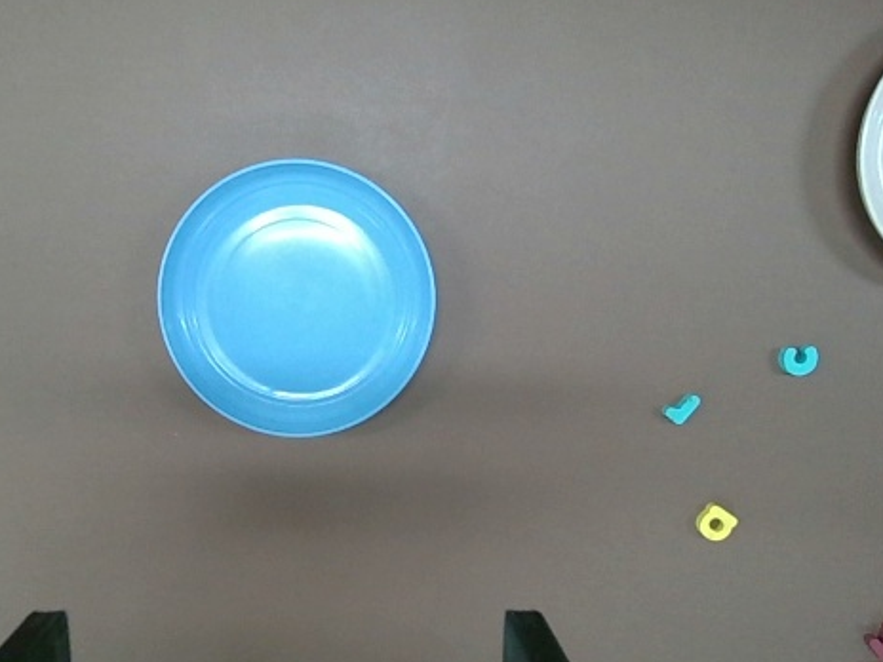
(1) distance camera the blue plate near column 297, row 278
[centimeters] Round it.
Solution: 54 centimetres
(2) Looking at the wrist camera feed, what's the up/down separation between the blue plate near column 297, row 278 and the gripper's pointing line? [centimeters] Round it.
Solution: Up by 8 centimetres
